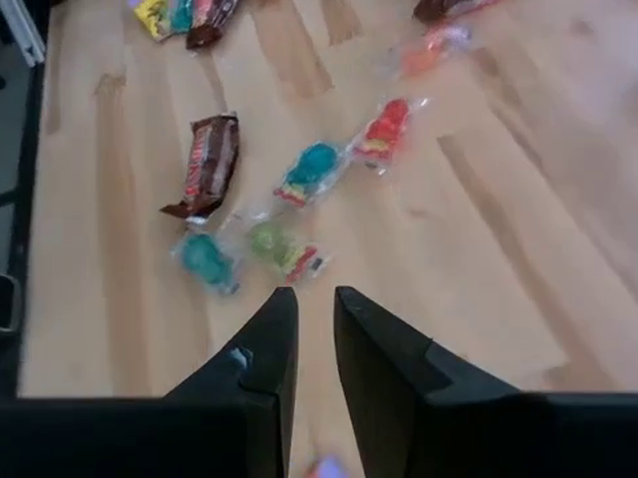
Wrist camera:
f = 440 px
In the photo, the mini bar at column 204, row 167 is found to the left of the gripper.
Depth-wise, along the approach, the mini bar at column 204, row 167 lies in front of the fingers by 0.210 metres.
